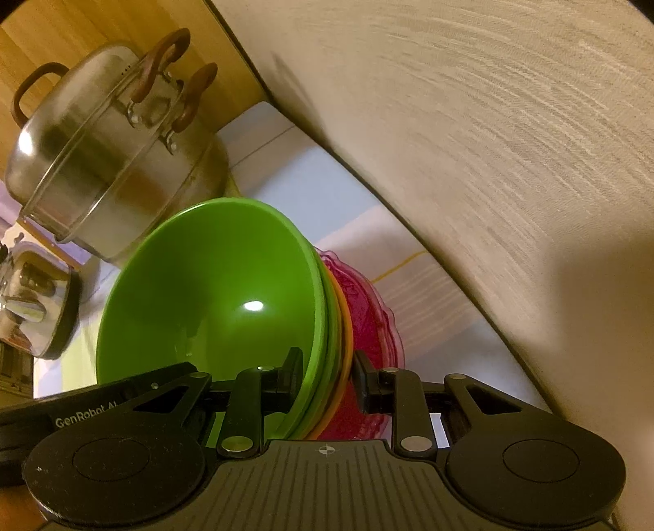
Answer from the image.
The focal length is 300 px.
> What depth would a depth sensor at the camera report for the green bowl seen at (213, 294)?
roughly 19 centimeters
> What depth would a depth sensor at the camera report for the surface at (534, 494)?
roughly 4 centimeters
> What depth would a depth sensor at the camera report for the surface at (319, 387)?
roughly 11 centimeters
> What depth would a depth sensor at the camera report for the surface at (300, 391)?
roughly 10 centimeters
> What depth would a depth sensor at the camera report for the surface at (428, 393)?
roughly 9 centimeters
